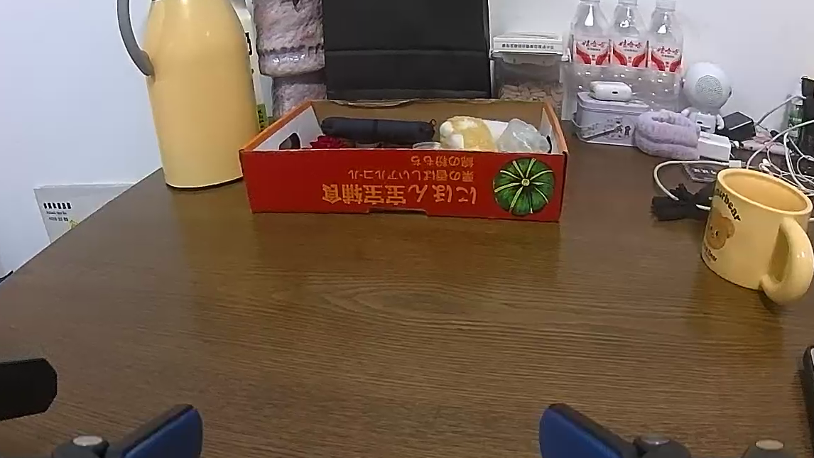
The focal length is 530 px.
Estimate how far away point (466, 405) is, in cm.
29.4
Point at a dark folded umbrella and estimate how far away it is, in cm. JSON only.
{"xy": [378, 128], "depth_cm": 62.8}
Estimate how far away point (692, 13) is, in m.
0.642
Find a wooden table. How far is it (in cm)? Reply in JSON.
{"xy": [374, 316], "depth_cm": 37.6}
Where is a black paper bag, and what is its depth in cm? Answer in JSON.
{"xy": [408, 11], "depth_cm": 69.0}
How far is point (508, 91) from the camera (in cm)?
71.7
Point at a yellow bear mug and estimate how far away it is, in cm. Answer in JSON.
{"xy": [753, 233], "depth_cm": 33.9}
